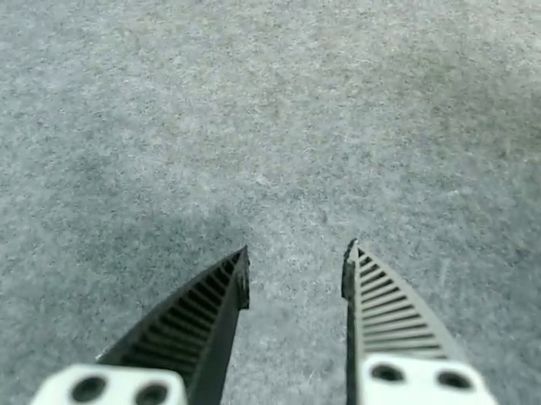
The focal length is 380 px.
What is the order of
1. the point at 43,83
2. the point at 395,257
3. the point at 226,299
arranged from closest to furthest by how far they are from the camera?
the point at 226,299
the point at 395,257
the point at 43,83

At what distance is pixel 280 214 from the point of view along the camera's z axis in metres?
0.216

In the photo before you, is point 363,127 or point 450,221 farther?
point 363,127

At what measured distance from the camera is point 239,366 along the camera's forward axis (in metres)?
0.177

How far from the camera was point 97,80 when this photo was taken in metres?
0.269

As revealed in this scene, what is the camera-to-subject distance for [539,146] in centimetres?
23.3

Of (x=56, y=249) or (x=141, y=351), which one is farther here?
(x=56, y=249)

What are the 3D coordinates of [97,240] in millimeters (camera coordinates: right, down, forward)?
(-95, 22, 211)

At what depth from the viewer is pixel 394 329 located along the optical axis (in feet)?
0.296

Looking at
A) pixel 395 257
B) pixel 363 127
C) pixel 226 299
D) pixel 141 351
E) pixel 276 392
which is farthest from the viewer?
pixel 363 127

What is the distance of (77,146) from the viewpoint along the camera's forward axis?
9.51 inches

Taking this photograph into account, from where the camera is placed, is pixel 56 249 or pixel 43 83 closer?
pixel 56 249

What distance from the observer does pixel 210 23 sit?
29.7 centimetres

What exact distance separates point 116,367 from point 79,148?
0.645ft

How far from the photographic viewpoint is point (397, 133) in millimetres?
241

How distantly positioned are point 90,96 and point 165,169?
3.30 inches

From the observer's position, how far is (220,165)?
0.233 meters

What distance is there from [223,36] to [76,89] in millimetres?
112

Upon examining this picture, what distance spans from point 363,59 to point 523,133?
0.375ft

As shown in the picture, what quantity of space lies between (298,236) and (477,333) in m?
0.098

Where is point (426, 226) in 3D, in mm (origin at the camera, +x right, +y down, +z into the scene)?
(86, 14, 210)

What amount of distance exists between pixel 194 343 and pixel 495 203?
194 millimetres

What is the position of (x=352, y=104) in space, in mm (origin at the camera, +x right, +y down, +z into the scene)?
(54, -64, 253)
